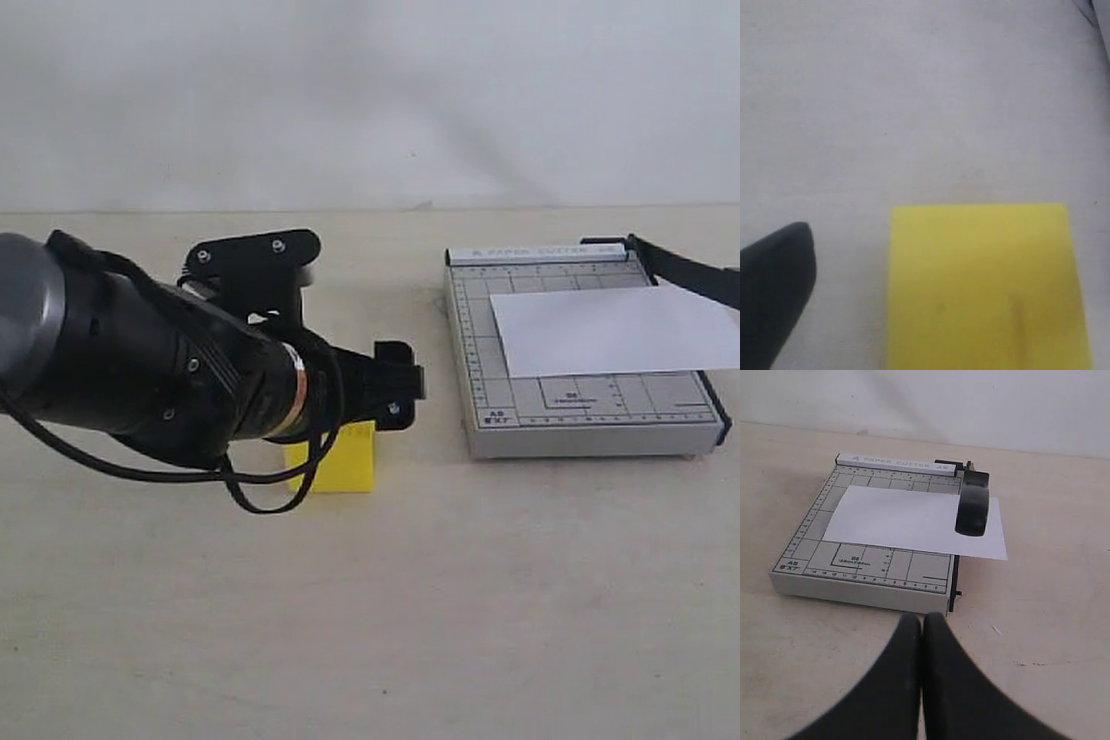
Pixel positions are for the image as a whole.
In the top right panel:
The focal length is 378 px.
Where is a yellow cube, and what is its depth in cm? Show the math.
Position in the image: (987, 285)
Edge pixels: (888, 286), (1080, 286)
Span in the image = 1080 − 888 = 192 px
True span ≈ 6.0 cm
Distance = focal length × true span ÷ span in the image = 378 × 6.0 ÷ 192 = 11.8 cm
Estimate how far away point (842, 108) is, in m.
0.198
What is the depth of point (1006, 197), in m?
0.192
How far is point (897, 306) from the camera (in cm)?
11.0
